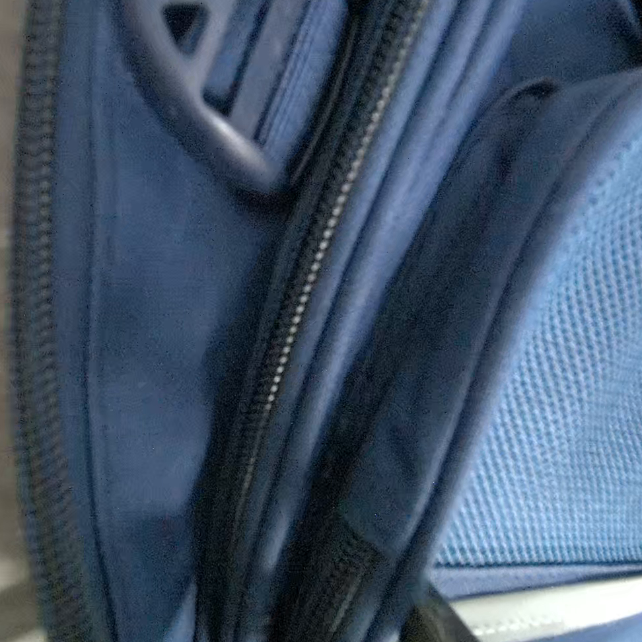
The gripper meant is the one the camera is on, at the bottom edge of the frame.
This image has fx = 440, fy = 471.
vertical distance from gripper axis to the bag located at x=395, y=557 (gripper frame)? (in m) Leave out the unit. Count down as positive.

-0.019

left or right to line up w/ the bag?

right

